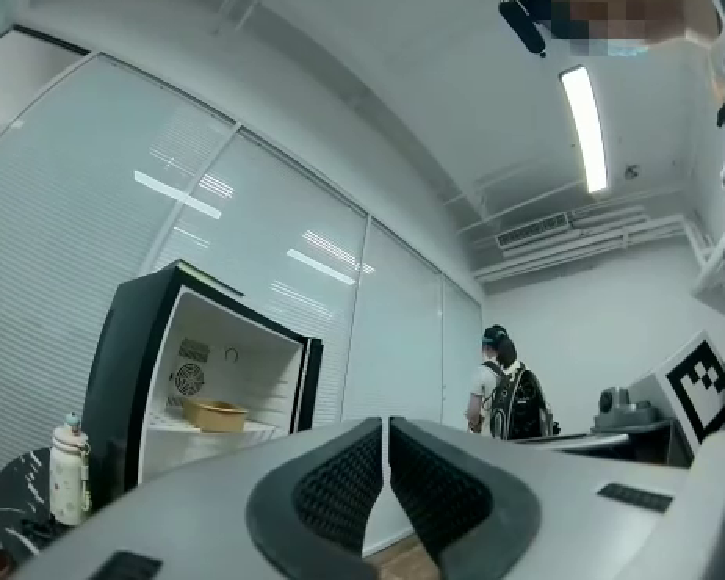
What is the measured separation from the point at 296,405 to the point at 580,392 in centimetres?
305.5

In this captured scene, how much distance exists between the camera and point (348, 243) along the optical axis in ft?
5.286

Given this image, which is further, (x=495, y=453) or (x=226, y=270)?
(x=226, y=270)

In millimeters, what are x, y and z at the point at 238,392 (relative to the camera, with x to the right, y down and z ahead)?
(-379, 306, 640)

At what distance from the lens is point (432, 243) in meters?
2.468

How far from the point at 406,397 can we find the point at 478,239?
268.4 cm

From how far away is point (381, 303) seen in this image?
1682mm

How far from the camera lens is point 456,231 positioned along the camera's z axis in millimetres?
3034

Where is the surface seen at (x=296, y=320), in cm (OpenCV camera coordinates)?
(-34.5, 15.8, 121.2)

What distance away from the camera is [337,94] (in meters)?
1.958

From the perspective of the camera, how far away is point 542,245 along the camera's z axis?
2336 mm

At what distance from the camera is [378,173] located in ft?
6.782

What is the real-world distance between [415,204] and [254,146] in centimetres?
166.8

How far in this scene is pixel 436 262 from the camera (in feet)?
7.861

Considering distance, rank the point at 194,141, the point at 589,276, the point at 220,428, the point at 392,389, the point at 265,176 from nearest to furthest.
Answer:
the point at 220,428 → the point at 194,141 → the point at 265,176 → the point at 392,389 → the point at 589,276

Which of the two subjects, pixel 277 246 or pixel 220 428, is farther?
pixel 277 246

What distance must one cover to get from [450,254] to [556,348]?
177.6 cm

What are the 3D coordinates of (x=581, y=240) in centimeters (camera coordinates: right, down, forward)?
(249.5, -61.0, 205.9)

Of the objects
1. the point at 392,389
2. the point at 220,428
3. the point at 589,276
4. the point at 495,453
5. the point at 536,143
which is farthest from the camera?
the point at 589,276

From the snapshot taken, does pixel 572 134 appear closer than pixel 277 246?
No

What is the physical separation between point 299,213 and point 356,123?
4.408 feet

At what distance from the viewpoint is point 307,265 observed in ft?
4.427

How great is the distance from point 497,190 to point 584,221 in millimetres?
1149
